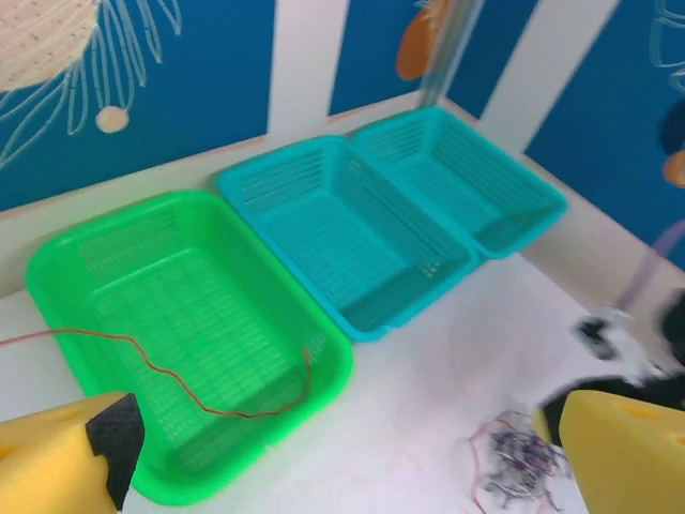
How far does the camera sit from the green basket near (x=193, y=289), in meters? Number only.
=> 0.617
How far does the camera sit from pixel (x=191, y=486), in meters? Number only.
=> 0.388
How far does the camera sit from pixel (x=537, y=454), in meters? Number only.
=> 0.561
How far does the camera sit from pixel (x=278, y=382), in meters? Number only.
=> 0.553
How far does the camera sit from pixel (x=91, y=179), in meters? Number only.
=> 0.539
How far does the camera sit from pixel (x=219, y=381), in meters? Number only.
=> 0.540
